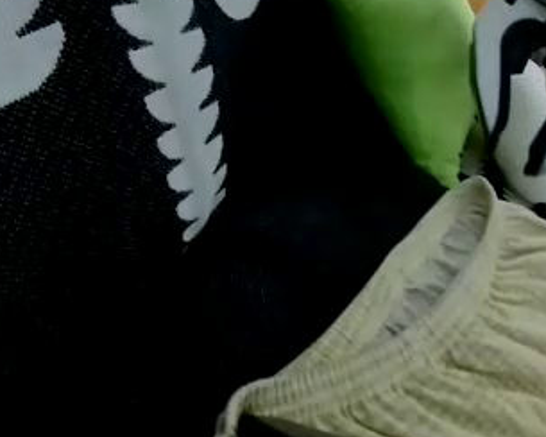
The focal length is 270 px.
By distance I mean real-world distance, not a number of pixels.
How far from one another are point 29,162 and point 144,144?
0.049 metres

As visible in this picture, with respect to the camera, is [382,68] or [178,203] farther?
[382,68]

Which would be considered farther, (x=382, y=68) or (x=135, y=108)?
(x=382, y=68)

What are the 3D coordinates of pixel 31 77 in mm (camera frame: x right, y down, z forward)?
(-70, -49, 62)

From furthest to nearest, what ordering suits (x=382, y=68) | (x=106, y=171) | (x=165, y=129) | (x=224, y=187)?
(x=382, y=68) > (x=224, y=187) > (x=165, y=129) > (x=106, y=171)

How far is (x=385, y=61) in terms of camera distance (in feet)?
0.791

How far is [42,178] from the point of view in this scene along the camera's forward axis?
0.071 m

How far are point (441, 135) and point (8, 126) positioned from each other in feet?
1.022

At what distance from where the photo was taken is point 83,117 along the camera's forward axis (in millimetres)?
82

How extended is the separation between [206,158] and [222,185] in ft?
0.083

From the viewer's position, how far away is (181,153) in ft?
0.433

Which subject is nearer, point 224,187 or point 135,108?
point 135,108

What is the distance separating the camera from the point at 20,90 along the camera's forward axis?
60mm

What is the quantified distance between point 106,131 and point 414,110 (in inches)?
10.35

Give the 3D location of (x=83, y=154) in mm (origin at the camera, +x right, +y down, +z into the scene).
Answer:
(-66, -26, 85)

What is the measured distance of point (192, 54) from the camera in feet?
0.402

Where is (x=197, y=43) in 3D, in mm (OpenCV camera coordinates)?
(-33, -87, 124)

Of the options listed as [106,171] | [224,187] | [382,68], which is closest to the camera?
[106,171]

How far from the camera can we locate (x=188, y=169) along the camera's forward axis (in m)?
0.139

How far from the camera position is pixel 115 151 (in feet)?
0.319

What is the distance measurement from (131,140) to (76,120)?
26mm

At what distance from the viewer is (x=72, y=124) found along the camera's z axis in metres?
0.079

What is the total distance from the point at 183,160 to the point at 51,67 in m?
0.074
